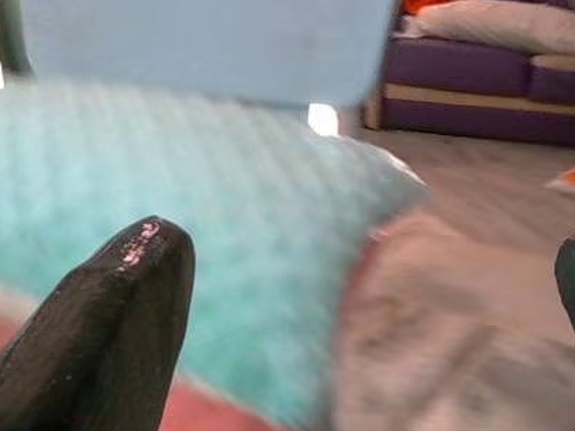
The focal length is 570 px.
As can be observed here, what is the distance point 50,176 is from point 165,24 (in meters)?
0.27

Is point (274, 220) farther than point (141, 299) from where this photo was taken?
Yes

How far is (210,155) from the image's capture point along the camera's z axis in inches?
12.90

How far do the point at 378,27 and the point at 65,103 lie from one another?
254 mm

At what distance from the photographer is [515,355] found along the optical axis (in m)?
0.95

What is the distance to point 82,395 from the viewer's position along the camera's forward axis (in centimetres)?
6.4

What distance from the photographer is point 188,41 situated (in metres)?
0.53

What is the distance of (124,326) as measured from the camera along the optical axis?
0.223ft

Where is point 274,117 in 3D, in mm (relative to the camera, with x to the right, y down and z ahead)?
(-9, -68, 398)

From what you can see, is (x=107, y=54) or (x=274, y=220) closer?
(x=274, y=220)

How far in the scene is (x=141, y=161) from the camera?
0.32 meters

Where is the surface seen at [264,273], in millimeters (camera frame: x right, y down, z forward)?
(-11, 27, 274)

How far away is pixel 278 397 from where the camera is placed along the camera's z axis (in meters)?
0.25

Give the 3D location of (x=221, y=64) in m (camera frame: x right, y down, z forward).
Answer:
(-0.059, -0.138, 0.526)

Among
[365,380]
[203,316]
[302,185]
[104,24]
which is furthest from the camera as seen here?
[365,380]

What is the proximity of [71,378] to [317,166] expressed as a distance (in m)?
0.28

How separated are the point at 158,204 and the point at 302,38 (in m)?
0.27

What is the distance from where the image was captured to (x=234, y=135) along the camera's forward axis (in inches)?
13.90

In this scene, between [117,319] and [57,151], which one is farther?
[57,151]

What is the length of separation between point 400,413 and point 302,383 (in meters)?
0.64

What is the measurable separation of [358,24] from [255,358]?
0.33m

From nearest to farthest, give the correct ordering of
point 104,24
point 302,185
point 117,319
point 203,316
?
point 117,319
point 203,316
point 302,185
point 104,24

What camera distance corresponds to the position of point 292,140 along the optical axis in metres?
0.36
